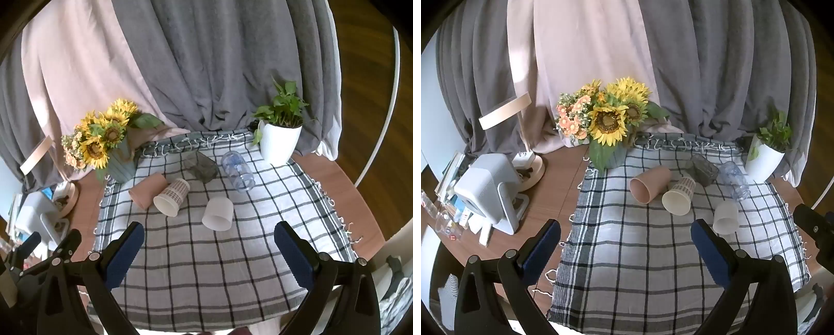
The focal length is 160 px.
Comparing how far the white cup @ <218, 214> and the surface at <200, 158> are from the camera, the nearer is the white cup @ <218, 214>.
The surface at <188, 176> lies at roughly 51.8 centimetres from the camera.
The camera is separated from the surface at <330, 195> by 39.7 centimetres.
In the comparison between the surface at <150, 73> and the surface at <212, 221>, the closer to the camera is the surface at <212, 221>.
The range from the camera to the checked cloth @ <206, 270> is 30.6 centimetres.
